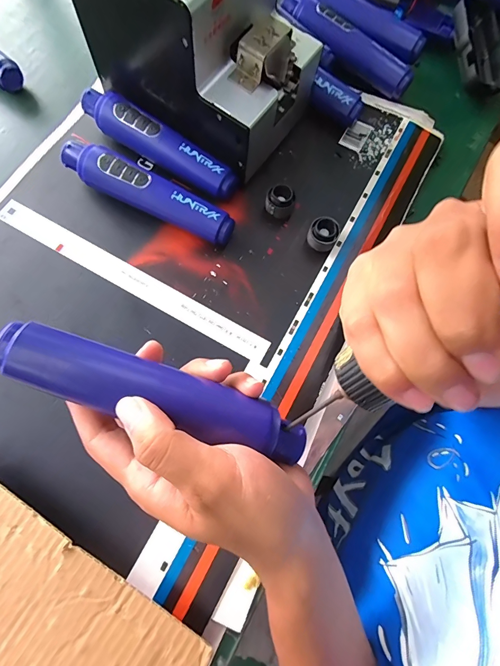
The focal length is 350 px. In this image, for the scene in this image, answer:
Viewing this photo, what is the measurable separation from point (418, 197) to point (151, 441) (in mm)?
372

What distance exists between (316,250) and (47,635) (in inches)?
14.63

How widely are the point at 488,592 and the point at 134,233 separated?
39.8 cm

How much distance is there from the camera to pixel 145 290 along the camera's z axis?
335 mm

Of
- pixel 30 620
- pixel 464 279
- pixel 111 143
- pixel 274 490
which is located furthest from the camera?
pixel 111 143

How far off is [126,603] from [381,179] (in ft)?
1.46

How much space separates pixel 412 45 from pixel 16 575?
623 millimetres

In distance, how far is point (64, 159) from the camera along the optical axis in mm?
336

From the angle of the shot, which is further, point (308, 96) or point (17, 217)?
point (308, 96)

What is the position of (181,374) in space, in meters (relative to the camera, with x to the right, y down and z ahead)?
(-0.040, 0.024, 0.207)

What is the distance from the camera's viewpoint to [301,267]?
35.3cm

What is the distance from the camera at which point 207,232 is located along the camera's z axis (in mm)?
332

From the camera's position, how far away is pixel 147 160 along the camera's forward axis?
0.37 m

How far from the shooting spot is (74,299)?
32.9 centimetres

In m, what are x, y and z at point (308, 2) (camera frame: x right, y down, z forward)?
(0.066, -0.371, 0.394)

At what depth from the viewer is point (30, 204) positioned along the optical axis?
0.35 metres

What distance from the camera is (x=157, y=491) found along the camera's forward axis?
0.576ft

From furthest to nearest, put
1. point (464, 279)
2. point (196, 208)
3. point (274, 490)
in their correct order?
point (196, 208), point (274, 490), point (464, 279)

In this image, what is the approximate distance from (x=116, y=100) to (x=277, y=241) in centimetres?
20.8

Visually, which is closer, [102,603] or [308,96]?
[102,603]

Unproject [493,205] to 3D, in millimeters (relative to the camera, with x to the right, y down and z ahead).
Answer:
(73, -38, 106)

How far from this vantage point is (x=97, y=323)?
32.5cm
